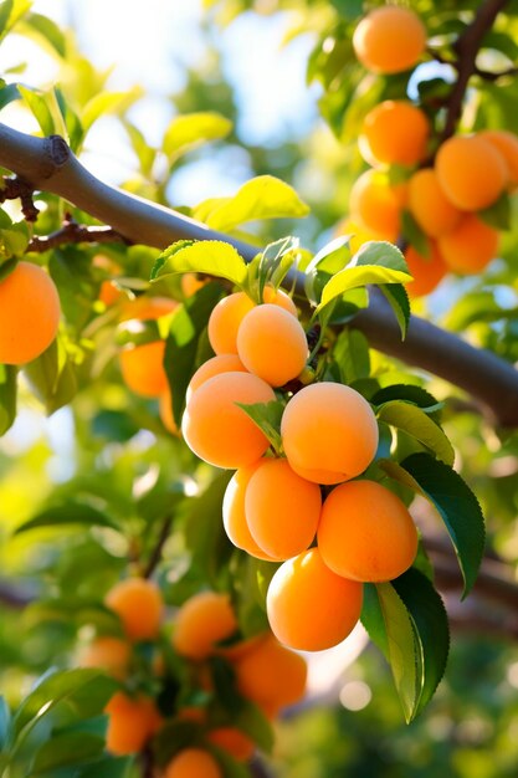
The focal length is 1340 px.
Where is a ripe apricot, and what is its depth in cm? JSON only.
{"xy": [312, 603], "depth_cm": 60.5}
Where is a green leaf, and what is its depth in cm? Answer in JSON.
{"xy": [447, 507], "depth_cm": 61.6}
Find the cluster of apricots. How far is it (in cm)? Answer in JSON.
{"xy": [295, 474], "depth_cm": 60.0}
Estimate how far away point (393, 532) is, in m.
0.592
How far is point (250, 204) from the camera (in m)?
0.783
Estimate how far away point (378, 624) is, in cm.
63.9
